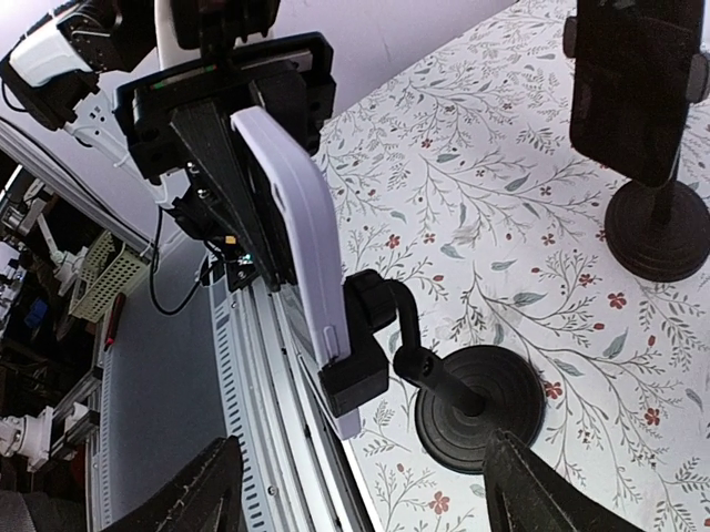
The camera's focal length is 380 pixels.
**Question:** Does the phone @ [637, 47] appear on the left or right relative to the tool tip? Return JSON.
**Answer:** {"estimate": "right"}

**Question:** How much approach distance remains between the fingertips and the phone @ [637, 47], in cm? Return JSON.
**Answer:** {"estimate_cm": 10.2}

